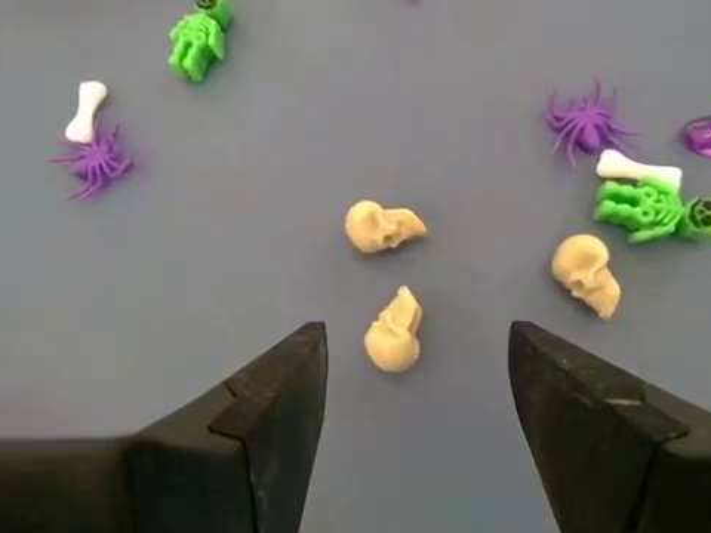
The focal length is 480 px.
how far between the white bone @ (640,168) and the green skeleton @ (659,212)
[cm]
approx. 1.7 cm
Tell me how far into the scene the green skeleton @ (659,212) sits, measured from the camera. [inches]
approx. 5.4 in
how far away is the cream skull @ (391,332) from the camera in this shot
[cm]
approx. 14.0 cm
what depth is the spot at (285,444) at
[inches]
approx. 2.8 in
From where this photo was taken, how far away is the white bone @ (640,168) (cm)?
approx. 14.6 cm
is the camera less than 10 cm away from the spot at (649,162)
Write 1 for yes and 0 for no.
0
